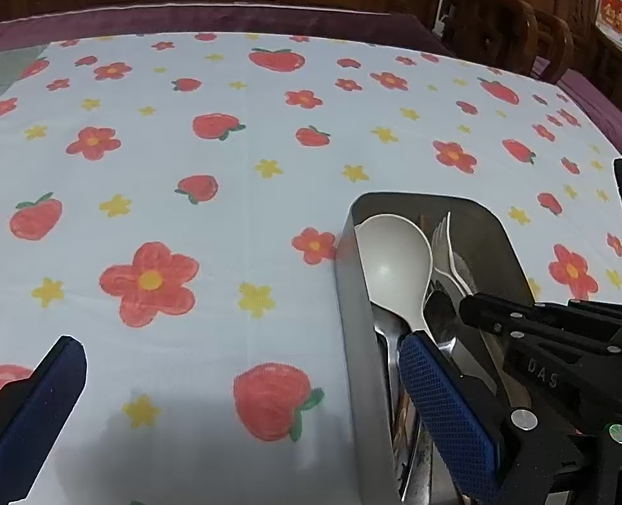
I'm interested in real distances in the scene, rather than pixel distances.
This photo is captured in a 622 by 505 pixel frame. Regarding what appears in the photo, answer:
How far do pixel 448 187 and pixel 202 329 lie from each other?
0.897 ft

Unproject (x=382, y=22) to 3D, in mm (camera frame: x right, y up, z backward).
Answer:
(240, 675, -1033)

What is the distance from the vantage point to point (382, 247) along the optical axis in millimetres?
255

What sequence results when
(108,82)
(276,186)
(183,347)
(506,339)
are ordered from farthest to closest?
1. (108,82)
2. (276,186)
3. (183,347)
4. (506,339)

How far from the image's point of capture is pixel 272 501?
184 millimetres

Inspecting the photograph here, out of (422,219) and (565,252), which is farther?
(565,252)

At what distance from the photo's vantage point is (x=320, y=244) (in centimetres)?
30.5

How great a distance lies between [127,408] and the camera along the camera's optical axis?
0.200 metres

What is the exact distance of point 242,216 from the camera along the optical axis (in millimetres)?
309

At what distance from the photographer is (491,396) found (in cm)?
8.7

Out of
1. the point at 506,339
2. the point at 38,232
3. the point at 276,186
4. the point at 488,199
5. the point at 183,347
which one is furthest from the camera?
the point at 488,199

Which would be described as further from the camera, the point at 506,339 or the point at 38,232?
the point at 38,232

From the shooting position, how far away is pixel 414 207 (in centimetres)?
28.3

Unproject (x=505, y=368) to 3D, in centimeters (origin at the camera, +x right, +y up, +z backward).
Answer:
(9.4, -5.5, -16.8)

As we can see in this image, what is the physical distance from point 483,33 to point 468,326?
36.06 inches

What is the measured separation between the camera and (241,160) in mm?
353

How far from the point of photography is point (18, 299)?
22.3cm

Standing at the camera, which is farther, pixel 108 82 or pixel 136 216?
pixel 108 82

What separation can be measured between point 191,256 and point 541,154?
473mm

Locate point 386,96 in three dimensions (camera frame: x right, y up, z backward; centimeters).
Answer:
(10.4, 20.0, -48.4)

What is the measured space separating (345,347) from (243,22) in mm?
929

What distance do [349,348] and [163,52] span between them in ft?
1.587

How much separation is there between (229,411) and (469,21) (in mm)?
1102
